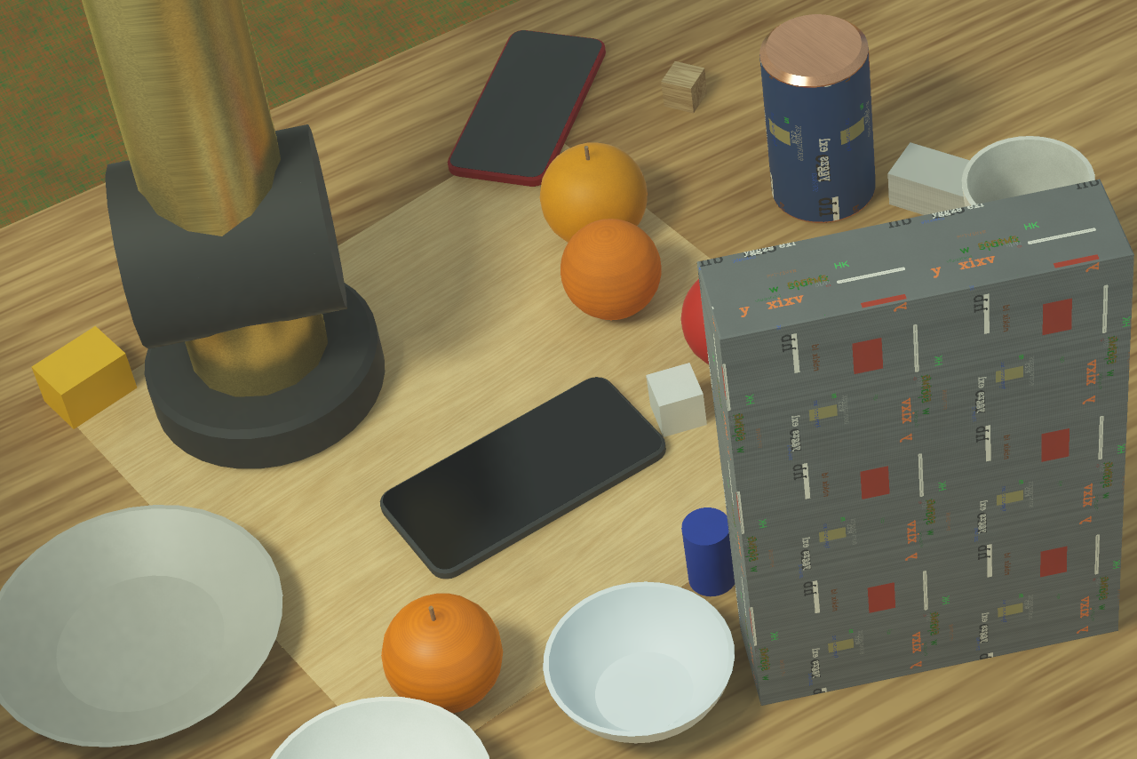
> What distance is the block @ (676, 399) from the camera at?
[a] 1.6 meters
[b] 0.8 meters
a
> Between pixel (1105, 424) and the phone @ (521, 476), which is further from where the shot was taken?
[a] pixel (1105, 424)
[b] the phone @ (521, 476)
b
> Give me the depth of pixel (574, 393).
[a] 1.7 meters
[b] 1.0 meters
[c] 4.8 meters
[d] 2.8 meters
a
> As seen in the photo, which lies farther from the camera: the bowl @ (639, 661) or pixel (101, 263)?
[a] the bowl @ (639, 661)
[b] pixel (101, 263)
b
